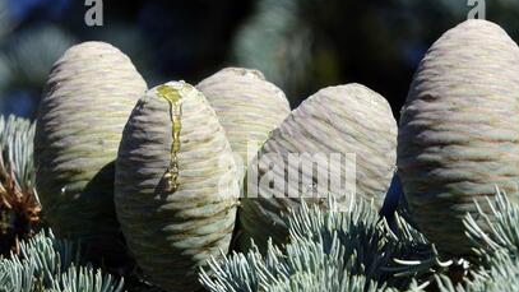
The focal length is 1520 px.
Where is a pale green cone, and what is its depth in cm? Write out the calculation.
Location: (467, 130)
Opposite edges: (439, 248), (490, 23)
Apparent size = sqrt((490 - 439)**2 + (248 - 23)**2) = 231 px
Actual size ~ 8.1 cm
Depth = focal length * actual size / apparent size = 1520 * 8.1 / 231 = 53.3 cm
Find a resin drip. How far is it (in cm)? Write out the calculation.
Location: (175, 131)
Opposite edges: (171, 86), (174, 190)
Apparent size = sqrt((174 - 171)**2 + (190 - 86)**2) = 104 px
Actual size ~ 3.9 cm
Depth = focal length * actual size / apparent size = 1520 * 3.9 / 104 = 57.0 cm
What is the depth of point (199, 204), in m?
0.57
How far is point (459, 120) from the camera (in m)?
0.53
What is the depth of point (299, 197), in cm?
57.2
